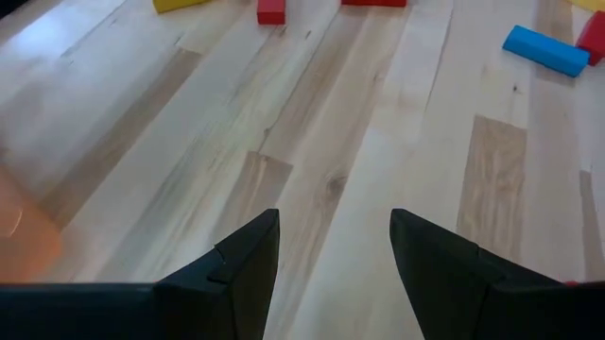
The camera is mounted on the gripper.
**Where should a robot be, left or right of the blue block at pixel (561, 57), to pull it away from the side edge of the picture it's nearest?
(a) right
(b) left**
b

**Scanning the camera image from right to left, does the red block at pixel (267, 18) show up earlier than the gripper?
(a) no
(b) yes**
a

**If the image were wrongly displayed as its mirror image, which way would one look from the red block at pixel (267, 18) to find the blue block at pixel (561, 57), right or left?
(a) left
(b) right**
a

